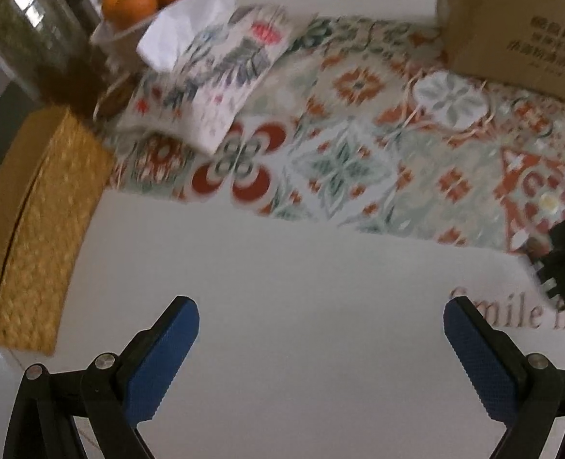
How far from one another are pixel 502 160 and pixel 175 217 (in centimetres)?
29.3

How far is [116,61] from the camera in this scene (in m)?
0.386

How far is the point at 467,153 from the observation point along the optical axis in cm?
20.9

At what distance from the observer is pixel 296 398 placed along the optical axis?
181 millimetres

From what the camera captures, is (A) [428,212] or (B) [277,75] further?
(B) [277,75]

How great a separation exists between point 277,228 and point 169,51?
0.194m

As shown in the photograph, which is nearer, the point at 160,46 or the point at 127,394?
the point at 127,394

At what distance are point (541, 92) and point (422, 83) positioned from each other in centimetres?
14.7

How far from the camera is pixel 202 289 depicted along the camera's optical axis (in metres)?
0.225

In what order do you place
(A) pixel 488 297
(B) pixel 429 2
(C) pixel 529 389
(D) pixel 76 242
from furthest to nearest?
(B) pixel 429 2 > (D) pixel 76 242 > (A) pixel 488 297 > (C) pixel 529 389

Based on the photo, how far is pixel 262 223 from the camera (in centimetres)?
23.2

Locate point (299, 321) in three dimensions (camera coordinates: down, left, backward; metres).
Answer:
(0.064, -0.011, -0.199)

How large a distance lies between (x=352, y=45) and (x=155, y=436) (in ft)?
1.443

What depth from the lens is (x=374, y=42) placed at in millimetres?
284

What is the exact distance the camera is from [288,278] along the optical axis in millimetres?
212

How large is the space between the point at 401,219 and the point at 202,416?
21.3 cm

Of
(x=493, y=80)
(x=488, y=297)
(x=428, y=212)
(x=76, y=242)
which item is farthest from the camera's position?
(x=76, y=242)

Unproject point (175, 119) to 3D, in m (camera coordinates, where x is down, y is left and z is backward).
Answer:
(-0.097, 0.100, -0.245)

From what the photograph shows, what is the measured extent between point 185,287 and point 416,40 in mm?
356

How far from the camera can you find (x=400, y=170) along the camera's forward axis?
0.219 metres

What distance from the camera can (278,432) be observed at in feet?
0.572

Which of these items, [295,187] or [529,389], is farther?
[295,187]

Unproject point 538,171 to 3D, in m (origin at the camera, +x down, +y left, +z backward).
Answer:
(-0.049, -0.221, -0.185)
